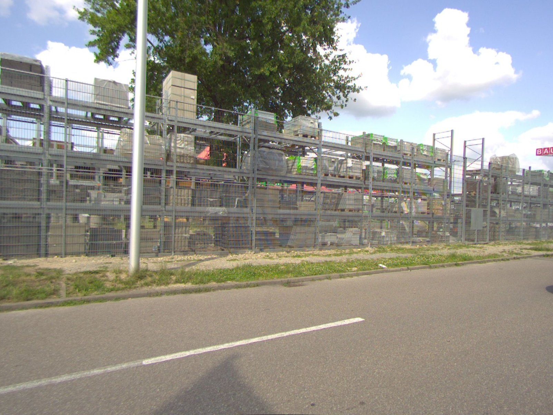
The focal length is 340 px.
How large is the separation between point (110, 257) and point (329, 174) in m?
8.75

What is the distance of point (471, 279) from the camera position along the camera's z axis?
25.8ft

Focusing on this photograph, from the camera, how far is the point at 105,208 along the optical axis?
9065 millimetres

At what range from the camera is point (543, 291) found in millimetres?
6659

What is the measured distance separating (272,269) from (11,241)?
6.07 m

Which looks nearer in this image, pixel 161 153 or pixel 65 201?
pixel 65 201

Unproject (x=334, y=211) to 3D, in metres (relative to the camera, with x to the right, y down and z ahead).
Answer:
(2.14, 0.15, 12.45)

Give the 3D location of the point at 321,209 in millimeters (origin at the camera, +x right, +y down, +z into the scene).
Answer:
(1660, 60, 12526)

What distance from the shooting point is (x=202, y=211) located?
34.0 feet

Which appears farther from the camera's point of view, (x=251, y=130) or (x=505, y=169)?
(x=505, y=169)

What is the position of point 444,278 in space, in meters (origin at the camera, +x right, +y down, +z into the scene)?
(4.00, 1.63, 8.00)

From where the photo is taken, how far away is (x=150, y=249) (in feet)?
31.1

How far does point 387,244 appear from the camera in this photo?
44.7 ft

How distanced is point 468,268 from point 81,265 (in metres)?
10.0

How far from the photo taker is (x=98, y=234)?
8.72 m

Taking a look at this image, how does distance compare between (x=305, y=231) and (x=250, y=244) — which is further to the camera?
(x=305, y=231)

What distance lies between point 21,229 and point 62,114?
3195 millimetres

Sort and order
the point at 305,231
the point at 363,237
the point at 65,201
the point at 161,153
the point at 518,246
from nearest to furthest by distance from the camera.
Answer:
1. the point at 65,201
2. the point at 161,153
3. the point at 305,231
4. the point at 363,237
5. the point at 518,246

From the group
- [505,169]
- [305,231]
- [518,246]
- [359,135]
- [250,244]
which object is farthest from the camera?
[505,169]

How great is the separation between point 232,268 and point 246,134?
171 inches

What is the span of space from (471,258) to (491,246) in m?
4.37

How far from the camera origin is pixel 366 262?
964 cm

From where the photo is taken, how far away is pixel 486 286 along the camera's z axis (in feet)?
23.3
